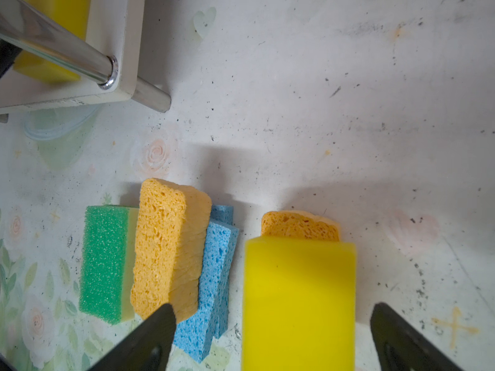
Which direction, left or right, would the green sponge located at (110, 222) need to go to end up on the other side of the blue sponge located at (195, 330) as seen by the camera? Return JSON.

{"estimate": "right"}

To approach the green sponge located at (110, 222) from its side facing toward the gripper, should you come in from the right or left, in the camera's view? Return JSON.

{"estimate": "right"}

